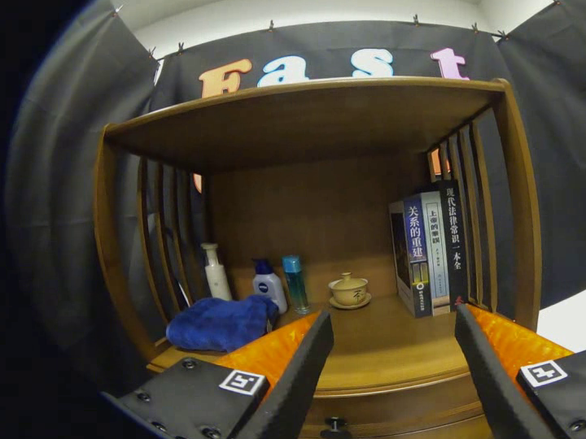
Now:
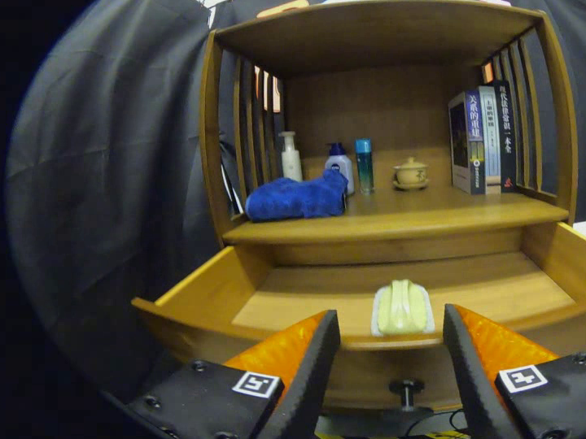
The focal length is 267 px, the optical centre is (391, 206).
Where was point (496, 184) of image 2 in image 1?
[444, 304]
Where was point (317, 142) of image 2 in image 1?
[244, 251]
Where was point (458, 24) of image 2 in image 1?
[394, 114]
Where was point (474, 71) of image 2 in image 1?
[420, 160]
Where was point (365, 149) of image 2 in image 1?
[294, 269]
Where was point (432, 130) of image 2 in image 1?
[373, 235]
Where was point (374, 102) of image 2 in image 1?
[305, 204]
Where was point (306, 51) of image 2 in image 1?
[219, 149]
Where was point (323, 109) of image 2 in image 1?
[249, 212]
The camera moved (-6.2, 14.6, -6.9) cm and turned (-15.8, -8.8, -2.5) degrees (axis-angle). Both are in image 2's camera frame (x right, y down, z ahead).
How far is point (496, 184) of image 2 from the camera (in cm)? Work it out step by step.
In image 1: (444, 304)
Lens distortion: too large to triangulate
Estimated depth ≈ 55.5 cm
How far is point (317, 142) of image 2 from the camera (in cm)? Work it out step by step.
In image 1: (244, 251)
Lens distortion: too large to triangulate
Estimated depth ≈ 70.9 cm
